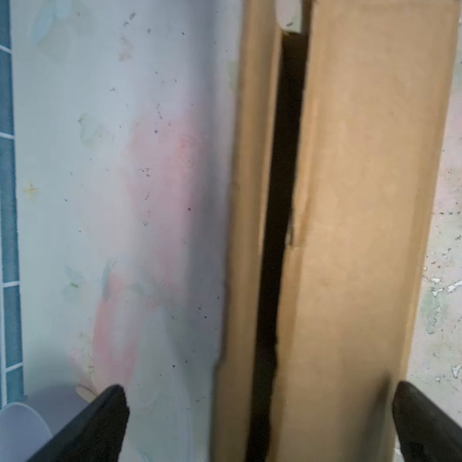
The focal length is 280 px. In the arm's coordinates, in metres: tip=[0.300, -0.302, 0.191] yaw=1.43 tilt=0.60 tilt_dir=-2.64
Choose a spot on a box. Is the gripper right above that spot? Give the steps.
Box: pixel (334, 180)
Going straight down, the gripper lands at: (329, 289)
Gap right in the picture ≈ 0.026 m
Gap up in the picture ≈ 0.066 m
Picture right, in the arm's axes = (cos(yaw), sin(yaw)) = (cos(1.43), sin(1.43)) = (0.140, 0.990)
Picture up, in the arm's axes = (-sin(yaw), cos(yaw)) = (-0.990, 0.140)
Move = gap right · picture right + gap up · picture up = 0.026 · (0.140, 0.990) + 0.066 · (-0.990, 0.140) = (-0.062, 0.035) m
Goal = tip + move = (0.300, -0.302) + (-0.062, 0.035) = (0.238, -0.267) m
Distance to move = √((-0.062)² + 0.035²) = 0.071 m
Lined up (within 0.02 m)? 0.071 ≥ 0.02, so no
